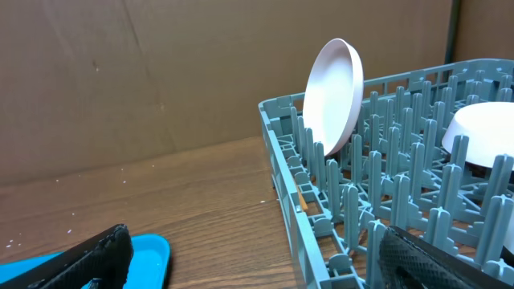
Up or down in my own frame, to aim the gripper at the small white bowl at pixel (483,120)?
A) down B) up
A
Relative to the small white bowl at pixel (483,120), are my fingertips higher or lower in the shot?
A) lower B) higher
A
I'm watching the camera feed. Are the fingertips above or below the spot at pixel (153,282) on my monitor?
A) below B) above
B
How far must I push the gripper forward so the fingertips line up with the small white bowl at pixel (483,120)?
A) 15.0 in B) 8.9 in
B
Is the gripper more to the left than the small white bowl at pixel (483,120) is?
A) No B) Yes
B
